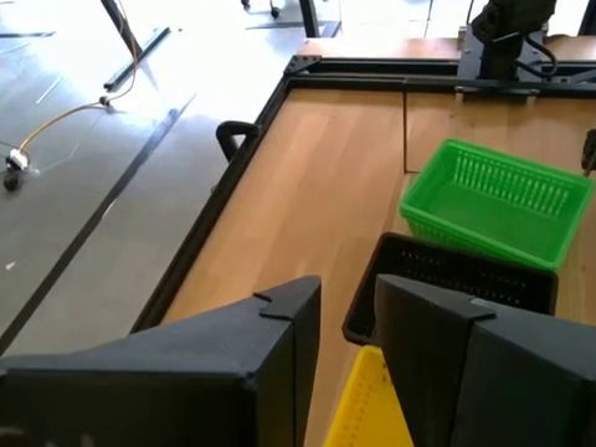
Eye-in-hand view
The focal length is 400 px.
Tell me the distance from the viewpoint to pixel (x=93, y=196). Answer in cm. 197.0 cm.
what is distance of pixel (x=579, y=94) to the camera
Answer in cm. 58.3 cm.
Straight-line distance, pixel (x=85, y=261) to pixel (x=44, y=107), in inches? 57.4 in.
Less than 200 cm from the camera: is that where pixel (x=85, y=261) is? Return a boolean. True
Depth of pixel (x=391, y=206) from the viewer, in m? 0.542 m.
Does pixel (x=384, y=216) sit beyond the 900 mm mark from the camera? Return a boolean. False
